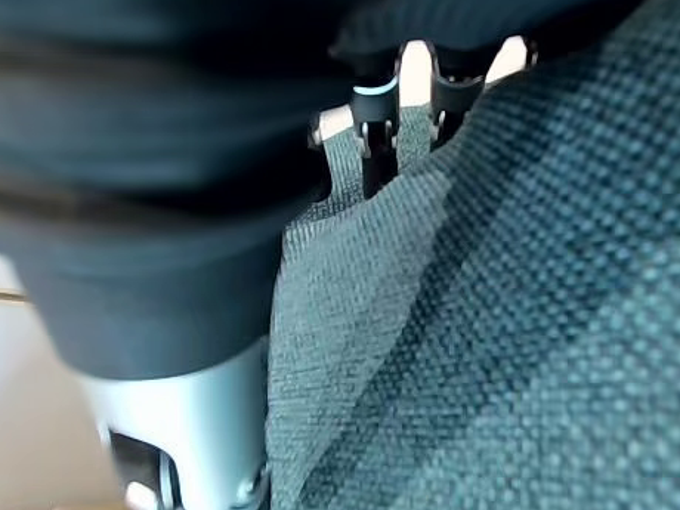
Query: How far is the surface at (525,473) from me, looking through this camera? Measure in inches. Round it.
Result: About 3 in.
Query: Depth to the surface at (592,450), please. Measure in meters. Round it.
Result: 0.06 m or so.
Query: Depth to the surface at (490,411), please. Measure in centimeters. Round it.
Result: That's 8 cm.
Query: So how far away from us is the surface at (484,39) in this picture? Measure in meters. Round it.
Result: The surface at (484,39) sits about 0.08 m away.
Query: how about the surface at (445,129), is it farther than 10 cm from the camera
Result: Yes.
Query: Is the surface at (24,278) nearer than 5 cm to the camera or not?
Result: No.
